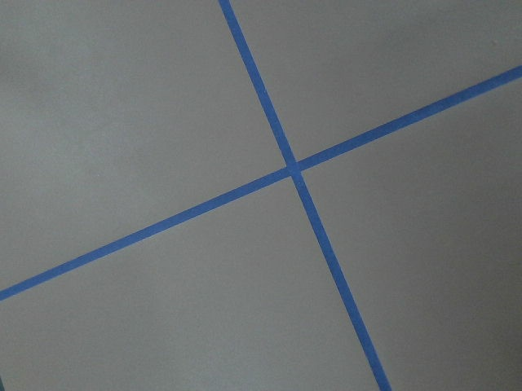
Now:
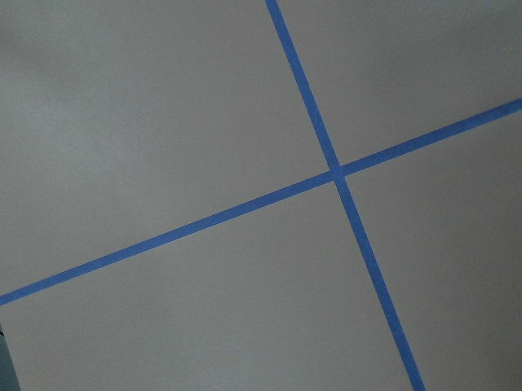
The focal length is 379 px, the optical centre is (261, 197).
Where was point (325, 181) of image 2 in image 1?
[282, 176]
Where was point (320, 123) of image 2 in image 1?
[277, 121]
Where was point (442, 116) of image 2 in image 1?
[389, 111]
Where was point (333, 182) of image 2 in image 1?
[290, 178]
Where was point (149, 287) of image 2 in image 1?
[123, 283]
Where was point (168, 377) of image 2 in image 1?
[144, 368]
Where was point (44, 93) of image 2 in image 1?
[16, 102]
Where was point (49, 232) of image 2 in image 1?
[26, 235]
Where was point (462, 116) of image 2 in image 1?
[408, 110]
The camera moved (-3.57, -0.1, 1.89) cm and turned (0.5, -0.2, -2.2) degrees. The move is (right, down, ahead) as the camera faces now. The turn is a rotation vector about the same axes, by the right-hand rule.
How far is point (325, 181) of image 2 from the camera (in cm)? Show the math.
Match in image 1: (282, 176)
Lens distortion: small
With the camera's turn undone = (282, 176) rotated by (-0.5, 0.2, 2.2) degrees = (284, 180)
Parallax in x = 284 - 325 = -41 px
Pixels from centre = 284 - 261 = 23 px
Depth = (focal length · move right - pixels from centre · move ahead) / parallax = (379 · (-3.57) - 23 · 1.89) / (-41) = (-1353.03 - 43.47) / (-41) = -1396.5 / (-41) = 34.1 cm
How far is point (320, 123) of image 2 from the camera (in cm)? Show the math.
Match in image 1: (277, 121)
Lens distortion: small
With the camera's turn undone = (277, 121) rotated by (-0.5, 0.2, 2.2) degrees = (281, 125)
Parallax in x = 281 - 320 = -39 px
Pixels from centre = 281 - 261 = 20 px
Depth = (focal length · move right - pixels from centre · move ahead) / parallax = (379 · (-3.57) - 20 · 1.89) / (-39) = (-1353.03 - 37.8) / (-39) = -1390.83 / (-39) = 35.7 cm
